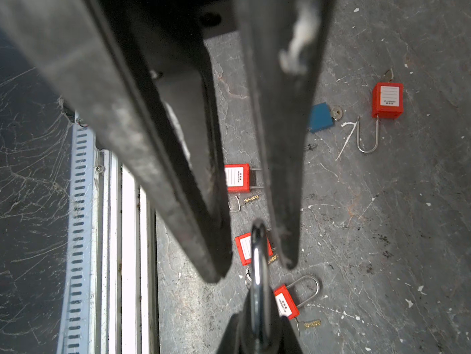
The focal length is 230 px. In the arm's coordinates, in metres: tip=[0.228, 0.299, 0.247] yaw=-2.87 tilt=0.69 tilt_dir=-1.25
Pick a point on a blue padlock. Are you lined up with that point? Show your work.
Blue padlock: pixel (319, 117)
Spot straight below the gripper: (257, 326)
Gap right in the image ≈ 0.089 m
Gap up in the image ≈ 0.219 m
Image right, in the arm's axes = (cos(yaw), sin(yaw)) = (cos(-2.87), sin(-2.87)) = (-0.963, -0.268)
Image up, in the arm's axes = (-sin(yaw), cos(yaw)) = (0.268, -0.963)
Move = gap right · image right + gap up · image up = 0.089 · (-0.963, -0.268) + 0.219 · (0.268, -0.963) = (-0.027, -0.235) m
Target = tip + move = (0.228, 0.299) + (-0.027, -0.235) = (0.201, 0.064) m
Length of the move = √((-0.027)² + (-0.235)²) = 0.237 m
Lined up (within 0.02 m)? 0.237 ≥ 0.02, so no
